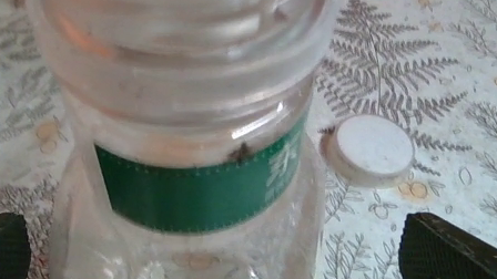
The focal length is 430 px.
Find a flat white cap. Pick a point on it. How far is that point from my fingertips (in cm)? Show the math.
Where the fingertips would meet: at (213, 235), depth ≈ 9.6 cm
Flat white cap: at (367, 150), depth ≈ 20.8 cm
Forward = object depth - fingertip depth = 20.8 - 9.6 = 11.2 cm
Right of the fingertips ≈ 7.6 cm
Down from the fingertips ≈ -0.2 cm
Total distance = sqrt(forward^2 + right^2 + down^2) = sqrt(11.2^2 + 7.6^2 + (-0.2)^2) = 13.5 cm
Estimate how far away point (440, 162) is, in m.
0.216
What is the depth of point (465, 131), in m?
0.230
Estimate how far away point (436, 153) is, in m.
0.220
